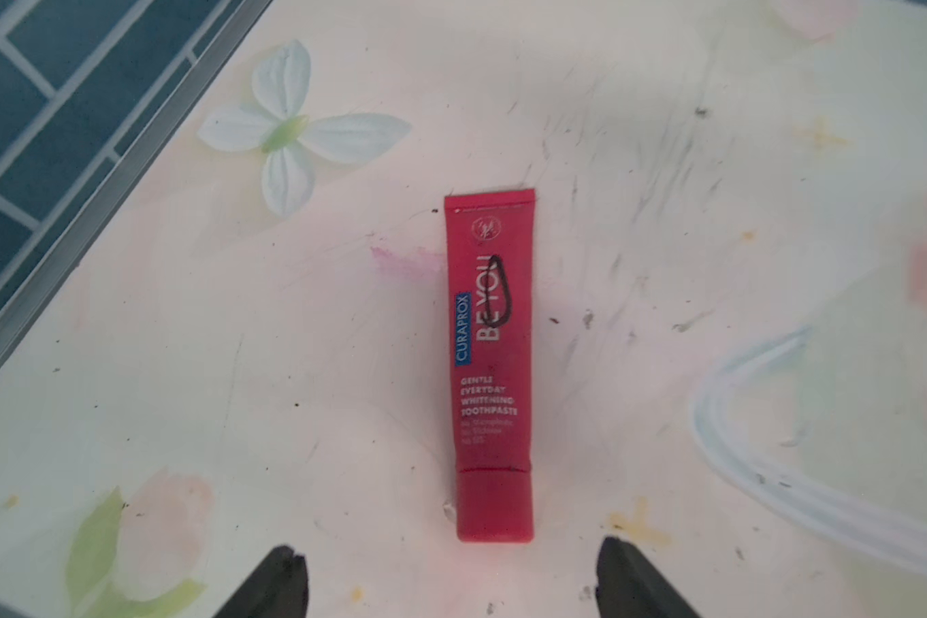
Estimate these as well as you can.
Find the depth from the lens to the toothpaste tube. 19.5 cm.
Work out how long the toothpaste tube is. 14.8 cm.
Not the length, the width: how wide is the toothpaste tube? 3.5 cm.
